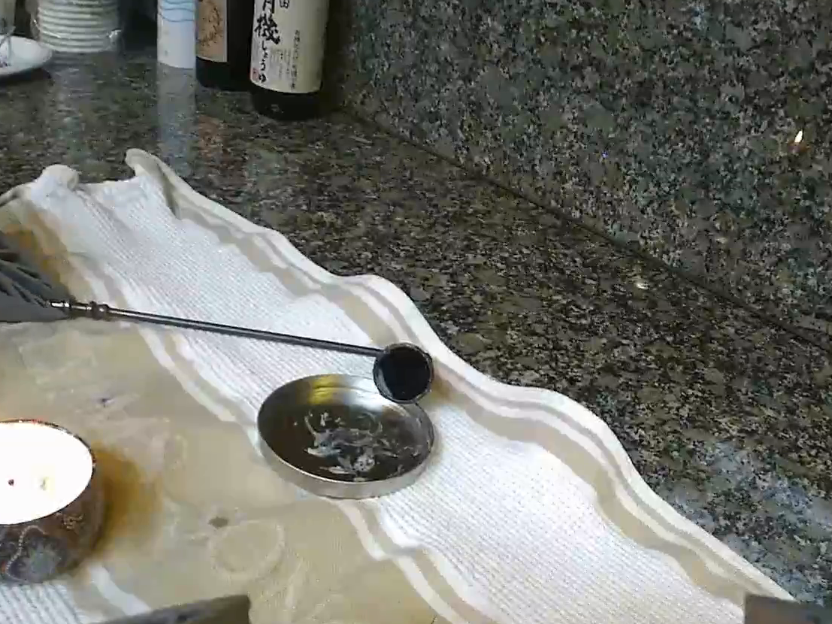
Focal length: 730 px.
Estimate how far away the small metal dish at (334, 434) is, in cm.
34.4
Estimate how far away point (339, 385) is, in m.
0.376
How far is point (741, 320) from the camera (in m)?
0.562
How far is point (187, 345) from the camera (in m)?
0.380
